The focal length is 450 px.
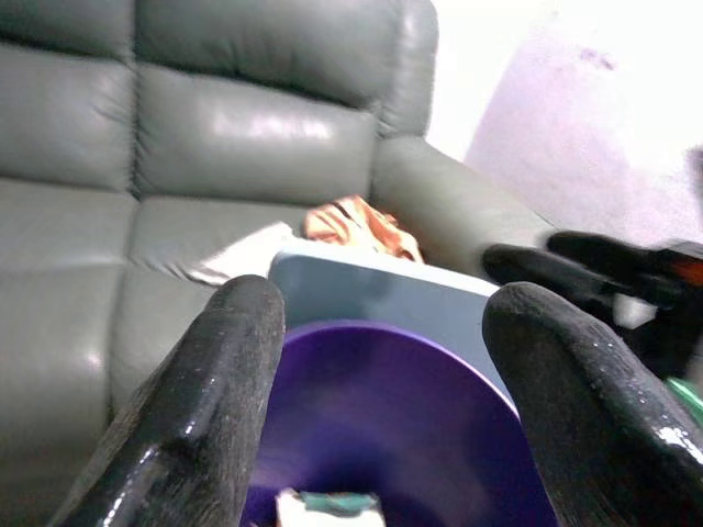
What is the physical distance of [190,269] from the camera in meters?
0.733

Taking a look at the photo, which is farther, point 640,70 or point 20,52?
point 640,70

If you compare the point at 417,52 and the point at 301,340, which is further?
the point at 417,52

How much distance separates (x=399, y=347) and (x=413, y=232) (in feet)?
1.719

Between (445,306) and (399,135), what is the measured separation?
753 mm

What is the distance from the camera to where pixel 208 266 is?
744 millimetres

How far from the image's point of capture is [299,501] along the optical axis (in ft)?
1.740

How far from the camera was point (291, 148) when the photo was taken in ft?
3.224

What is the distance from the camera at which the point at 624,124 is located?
3.630 ft

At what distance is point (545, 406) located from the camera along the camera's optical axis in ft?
0.255

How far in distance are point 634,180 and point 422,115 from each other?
54.6 centimetres

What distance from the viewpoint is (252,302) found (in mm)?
84

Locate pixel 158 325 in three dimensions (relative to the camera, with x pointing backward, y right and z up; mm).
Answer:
(-604, -268, -86)

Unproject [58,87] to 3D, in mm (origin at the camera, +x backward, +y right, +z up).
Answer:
(-847, -567, 335)

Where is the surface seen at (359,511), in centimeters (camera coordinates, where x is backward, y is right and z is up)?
(-51.4, 0.5, -28.9)

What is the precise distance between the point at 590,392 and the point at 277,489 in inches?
21.43

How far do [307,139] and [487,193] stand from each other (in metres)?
0.413

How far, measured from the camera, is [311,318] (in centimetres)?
49.4

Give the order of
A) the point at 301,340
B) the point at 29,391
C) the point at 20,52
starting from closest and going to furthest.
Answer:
the point at 301,340 → the point at 29,391 → the point at 20,52

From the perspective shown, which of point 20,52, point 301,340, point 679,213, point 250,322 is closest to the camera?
point 250,322

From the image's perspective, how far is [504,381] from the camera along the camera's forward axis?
0.098m

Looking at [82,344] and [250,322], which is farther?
[82,344]

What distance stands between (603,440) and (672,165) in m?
1.180
